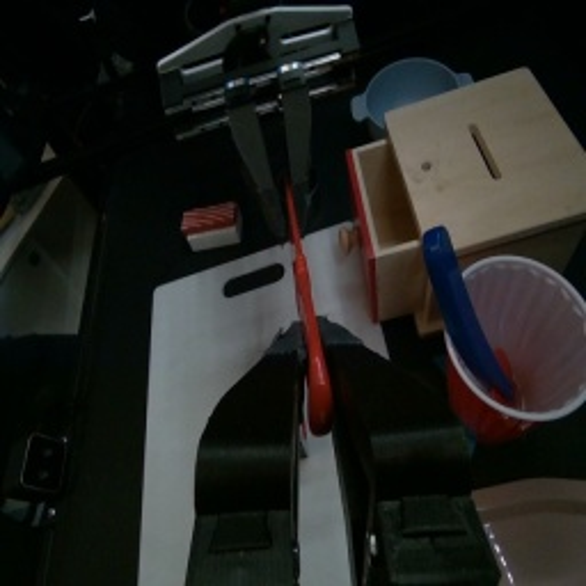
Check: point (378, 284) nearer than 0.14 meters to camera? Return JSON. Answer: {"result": false}
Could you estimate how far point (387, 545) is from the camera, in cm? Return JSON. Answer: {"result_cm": 6.7}
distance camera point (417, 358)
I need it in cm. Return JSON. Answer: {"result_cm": 37.2}
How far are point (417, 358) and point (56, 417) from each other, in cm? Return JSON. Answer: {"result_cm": 42.4}
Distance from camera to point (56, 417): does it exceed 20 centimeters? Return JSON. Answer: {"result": true}
